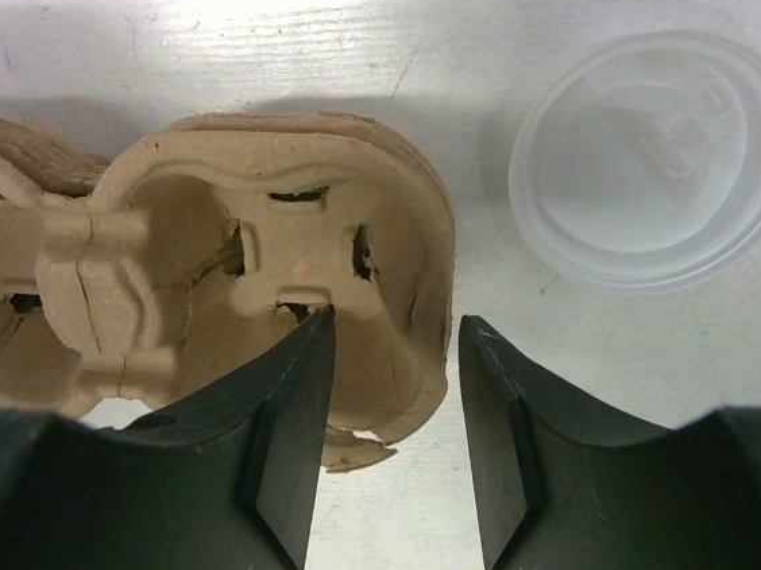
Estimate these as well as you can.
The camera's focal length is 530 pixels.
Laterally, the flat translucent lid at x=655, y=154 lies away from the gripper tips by 93 mm to the right.
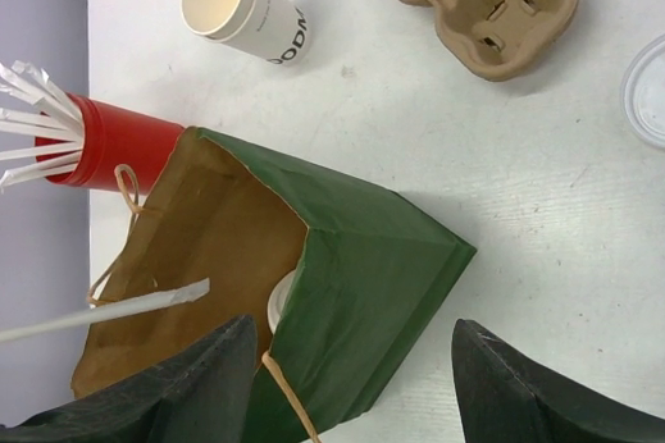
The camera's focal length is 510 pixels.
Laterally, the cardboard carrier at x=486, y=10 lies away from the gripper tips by 117 mm to the right.
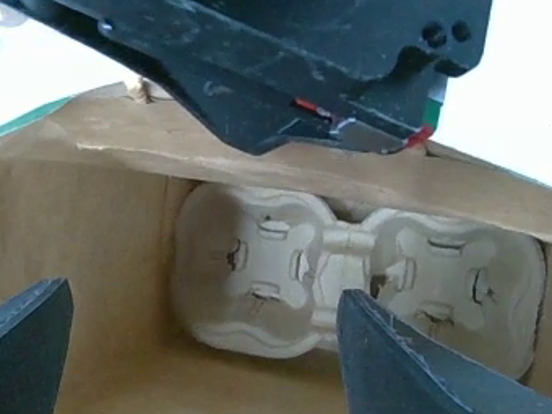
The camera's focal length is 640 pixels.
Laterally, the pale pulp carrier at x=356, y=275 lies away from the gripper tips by 81 mm to the right.
